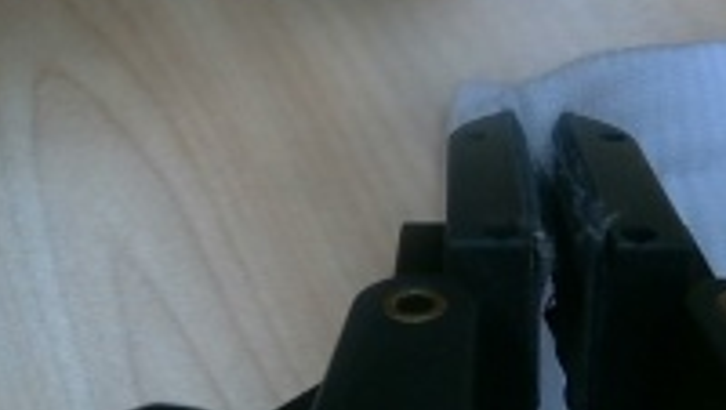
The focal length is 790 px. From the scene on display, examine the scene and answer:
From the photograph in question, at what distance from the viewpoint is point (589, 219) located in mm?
82

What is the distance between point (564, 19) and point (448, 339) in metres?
0.10

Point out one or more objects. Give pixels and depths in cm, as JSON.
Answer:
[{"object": "white cloth", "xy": [706, 132], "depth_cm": 13.2}]

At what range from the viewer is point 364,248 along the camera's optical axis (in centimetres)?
14.3

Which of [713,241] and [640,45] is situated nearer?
[713,241]

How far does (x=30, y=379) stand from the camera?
14.1 cm

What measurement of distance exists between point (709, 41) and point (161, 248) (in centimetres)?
10.6

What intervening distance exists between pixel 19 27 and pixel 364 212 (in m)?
0.07

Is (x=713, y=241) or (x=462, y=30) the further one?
(x=462, y=30)

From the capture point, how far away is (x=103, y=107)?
151 millimetres

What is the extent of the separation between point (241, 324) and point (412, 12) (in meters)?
0.07

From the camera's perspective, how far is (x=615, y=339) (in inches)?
2.99

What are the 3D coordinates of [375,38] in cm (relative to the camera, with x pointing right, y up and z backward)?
(0.3, 3.3, -15.3)

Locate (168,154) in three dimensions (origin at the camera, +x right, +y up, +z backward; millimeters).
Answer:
(-35, 10, -149)

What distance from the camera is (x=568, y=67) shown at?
0.14m

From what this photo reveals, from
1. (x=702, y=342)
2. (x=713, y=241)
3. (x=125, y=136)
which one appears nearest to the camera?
(x=702, y=342)

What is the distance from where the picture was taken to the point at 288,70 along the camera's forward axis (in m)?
0.15

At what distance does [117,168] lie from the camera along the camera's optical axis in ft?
0.49
